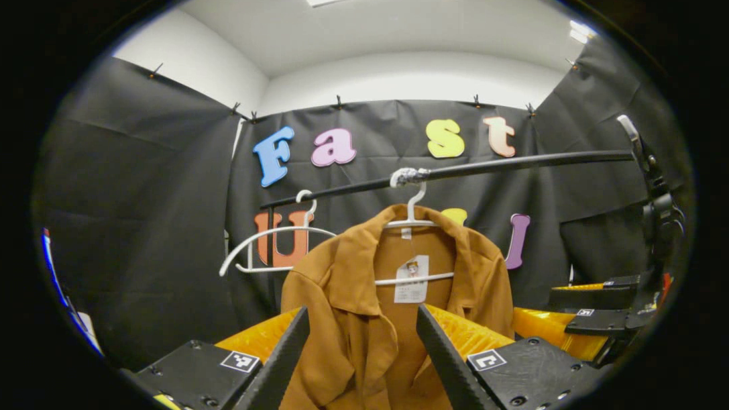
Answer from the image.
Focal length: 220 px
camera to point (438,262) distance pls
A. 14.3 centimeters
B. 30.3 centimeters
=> B.
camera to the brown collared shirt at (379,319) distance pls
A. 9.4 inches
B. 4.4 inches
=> A.
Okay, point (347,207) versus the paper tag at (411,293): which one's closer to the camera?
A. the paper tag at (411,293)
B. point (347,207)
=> A.
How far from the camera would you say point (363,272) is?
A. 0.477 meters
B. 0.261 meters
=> B.
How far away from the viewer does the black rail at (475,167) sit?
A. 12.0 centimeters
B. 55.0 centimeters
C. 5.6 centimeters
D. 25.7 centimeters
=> D.
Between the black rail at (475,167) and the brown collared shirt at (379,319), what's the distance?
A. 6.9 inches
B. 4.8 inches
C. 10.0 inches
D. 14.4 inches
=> C.
